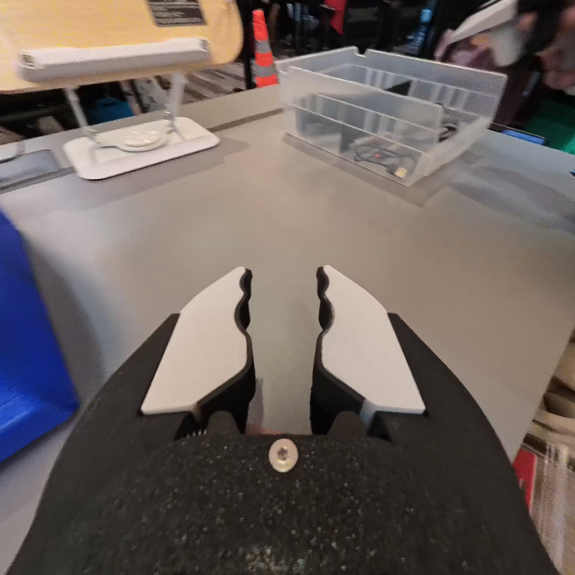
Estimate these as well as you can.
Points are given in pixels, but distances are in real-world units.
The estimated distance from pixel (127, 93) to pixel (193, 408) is 108 inches.
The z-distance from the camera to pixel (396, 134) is 13 inches.
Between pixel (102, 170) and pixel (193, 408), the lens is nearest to pixel (193, 408).
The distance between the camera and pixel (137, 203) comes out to 13 inches.
